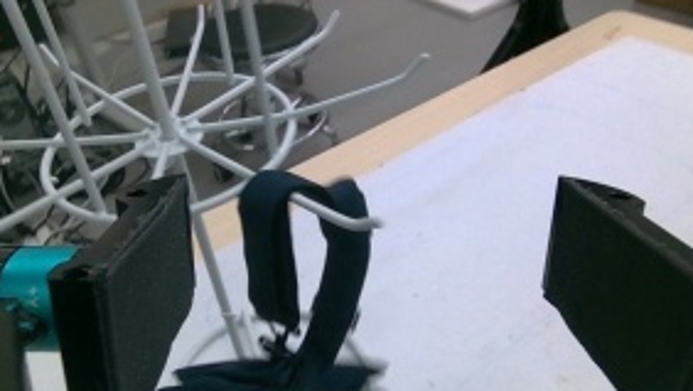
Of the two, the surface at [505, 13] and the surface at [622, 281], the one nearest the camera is the surface at [622, 281].
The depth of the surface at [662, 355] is 7.8 cm.
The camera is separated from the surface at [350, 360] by 36.1 cm.
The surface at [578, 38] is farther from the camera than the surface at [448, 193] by 23.5 cm.
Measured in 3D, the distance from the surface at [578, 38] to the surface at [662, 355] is 72.8 cm.
